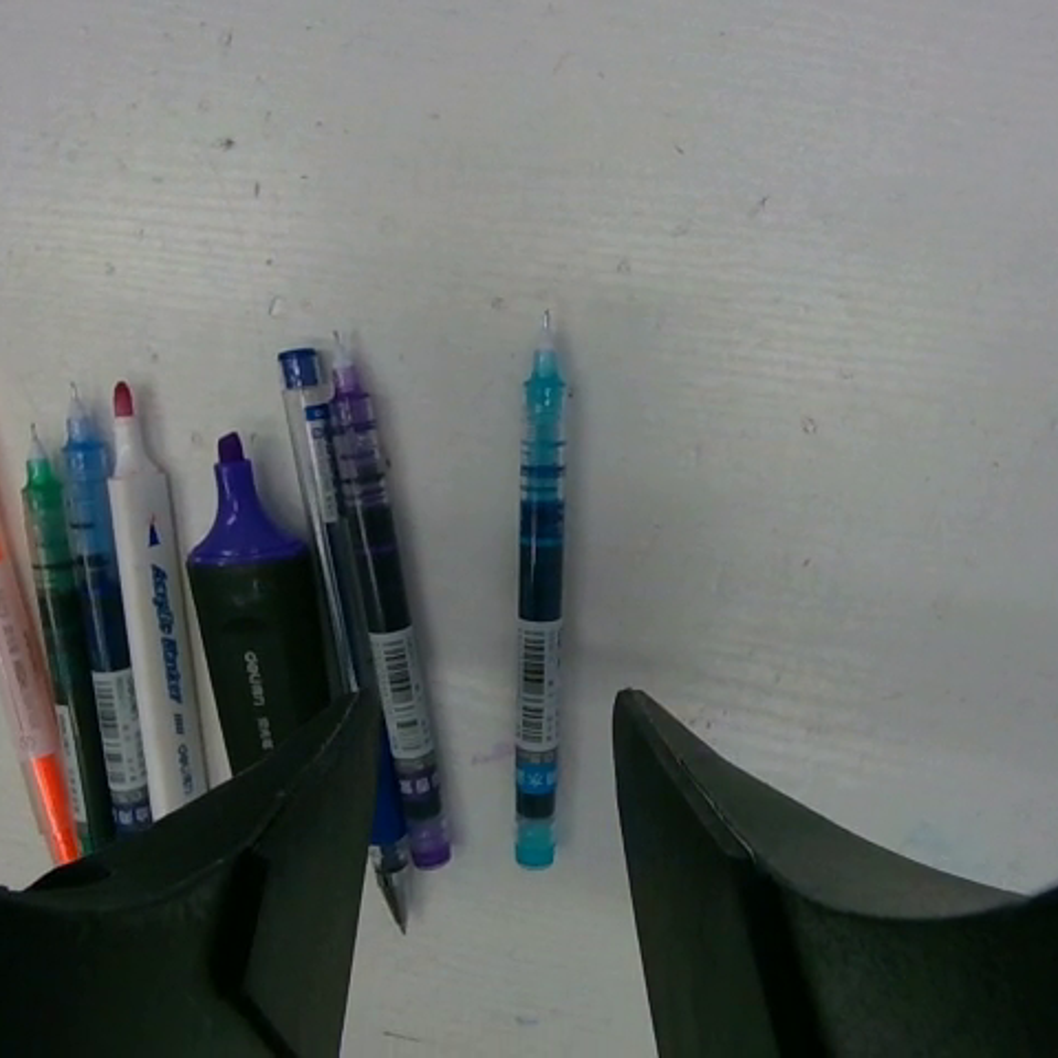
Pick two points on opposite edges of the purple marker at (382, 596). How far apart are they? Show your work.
True span ≈ 12.3 cm
Opposite edges: (338, 336), (430, 868)
Apparent span = sqrt((430 - 338)^2 + (868 - 336)^2) = 540 px
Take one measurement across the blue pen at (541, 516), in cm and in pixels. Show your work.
True span ≈ 12.4 cm
Opposite edges: (536, 867), (544, 314)
Apparent span = sqrt((544 - 536)^2 + (867 - 314)^2) = 553 px
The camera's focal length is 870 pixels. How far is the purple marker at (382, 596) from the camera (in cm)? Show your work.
Distance from the camera = focal length * true span / apparent span = 870 * 12.3 / 540 = 19.8 cm
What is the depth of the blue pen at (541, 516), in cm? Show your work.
Distance from the camera = focal length * true span / apparent span = 870 * 12.4 / 553 = 19.5 cm
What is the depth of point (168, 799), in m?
0.202
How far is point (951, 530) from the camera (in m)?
0.181
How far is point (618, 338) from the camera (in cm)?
18.0
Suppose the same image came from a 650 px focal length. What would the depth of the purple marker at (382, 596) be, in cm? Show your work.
Distance from the camera = focal length * true span / apparent span = 650 * 12.3 / 540 = 14.8 cm
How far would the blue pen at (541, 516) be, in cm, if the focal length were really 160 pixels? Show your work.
Distance from the camera = focal length * true span / apparent span = 160 * 12.4 / 553 = 3.6 cm
